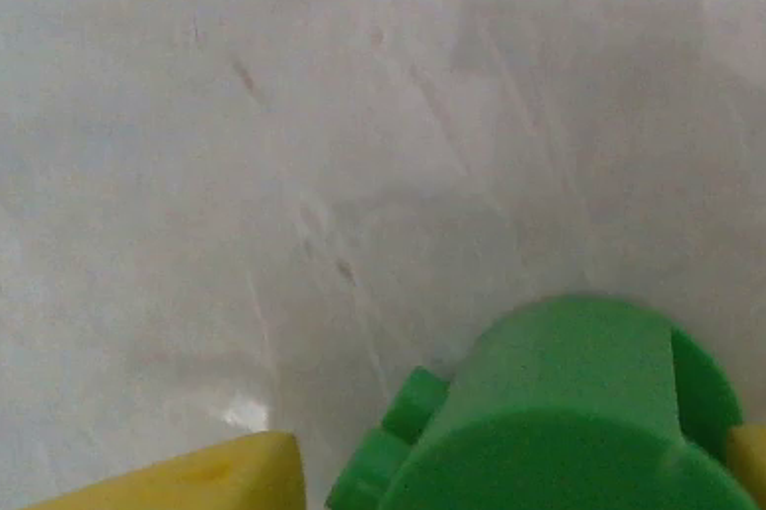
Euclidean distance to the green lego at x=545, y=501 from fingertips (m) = 0.029
